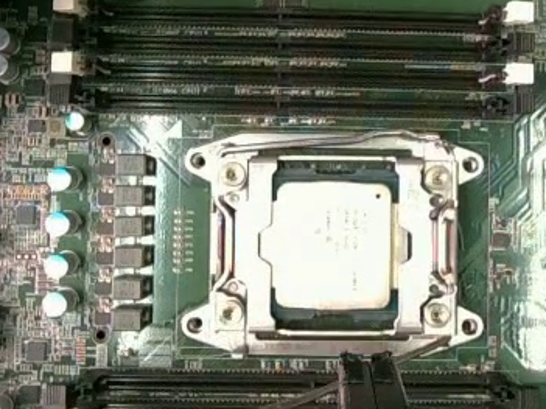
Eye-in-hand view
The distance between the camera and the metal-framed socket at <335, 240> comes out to twenty-one centimetres.
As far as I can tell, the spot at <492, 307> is twenty-one centimetres from the camera.
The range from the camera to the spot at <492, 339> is twenty-one centimetres.
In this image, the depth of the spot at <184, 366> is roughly twenty-two centimetres.
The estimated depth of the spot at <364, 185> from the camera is twenty-one centimetres.
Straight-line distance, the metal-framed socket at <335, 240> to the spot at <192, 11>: nine centimetres.
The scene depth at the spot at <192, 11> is twenty-two centimetres.
